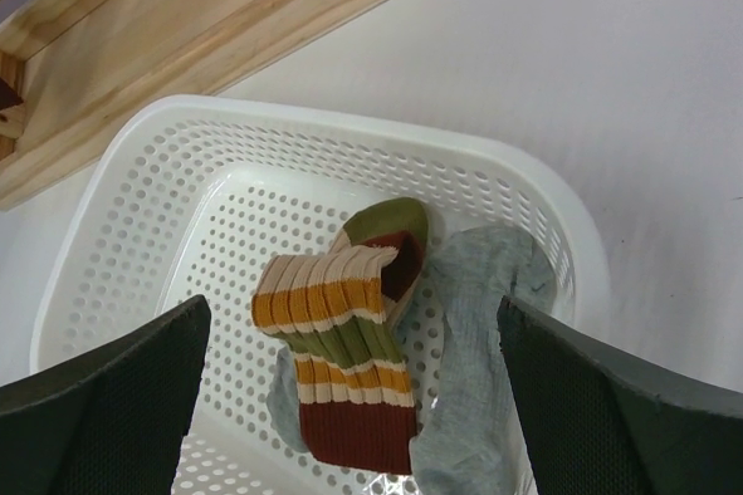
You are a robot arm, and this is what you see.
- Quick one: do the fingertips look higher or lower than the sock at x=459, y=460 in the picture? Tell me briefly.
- The fingertips are higher in the picture.
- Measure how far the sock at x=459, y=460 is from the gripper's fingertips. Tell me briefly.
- The gap from the gripper tips to the sock at x=459, y=460 is around 5.4 inches.
